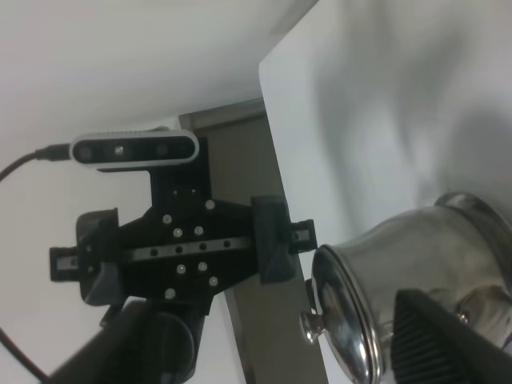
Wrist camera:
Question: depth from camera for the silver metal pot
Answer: 23.9 cm

